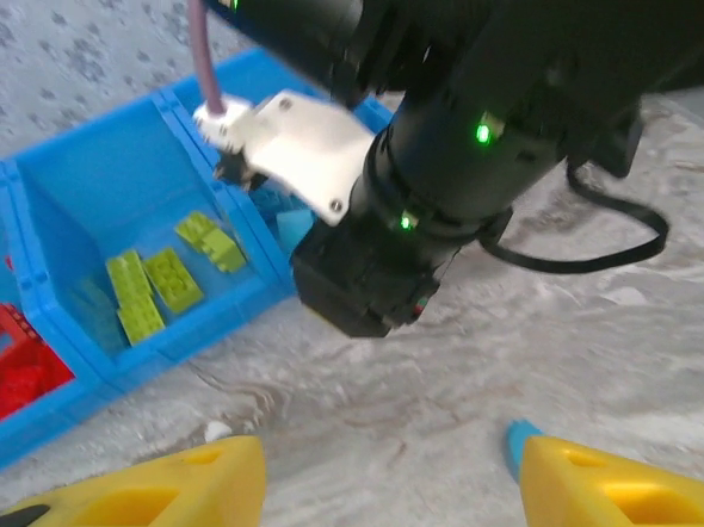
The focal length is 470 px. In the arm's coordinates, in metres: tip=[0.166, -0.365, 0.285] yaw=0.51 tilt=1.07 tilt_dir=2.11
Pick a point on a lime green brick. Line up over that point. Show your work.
Lime green brick: at (171, 279)
Where the gripper would land: below the picture
Offset right in the picture: about -0.220 m
Offset up in the picture: about 0.232 m
Picture right, in the arm's axes = (cos(yaw), sin(yaw)) = (cos(0.51), sin(0.51)) = (0.873, 0.488)
Picture up, in the arm's axes = (-sin(yaw), cos(yaw)) = (-0.488, 0.873)
Move = offset right * picture right + offset up * picture up = -0.220 * (0.873, 0.488) + 0.232 * (-0.488, 0.873) = (-0.305, 0.095) m
Goal = tip + move = (0.166, -0.365) + (-0.305, 0.095) = (-0.139, -0.270) m
Distance to move = sqrt((-0.305)^2 + 0.095^2) = 0.319 m
Lined up before the move (within 0.02 m)? 0.319 >= 0.02, so no
